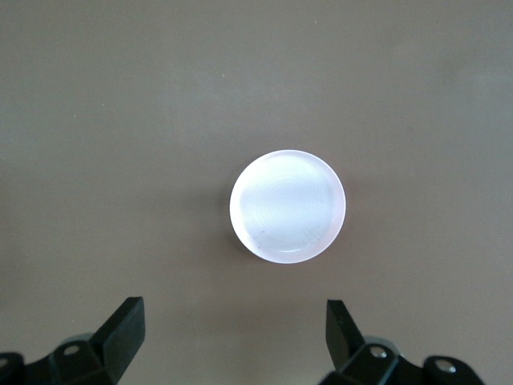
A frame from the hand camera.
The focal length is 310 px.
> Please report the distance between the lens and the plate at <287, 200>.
50.8 cm
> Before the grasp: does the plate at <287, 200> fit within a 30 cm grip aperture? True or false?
true
